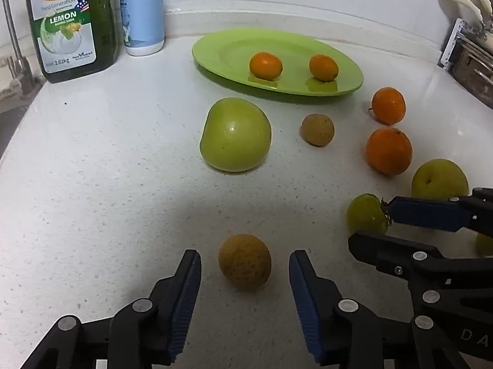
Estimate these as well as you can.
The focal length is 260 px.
<question>Estimate the real-world distance between the green plate at (230, 47) and the small brown fruit at (245, 262).</question>
<answer>31.1 cm</answer>
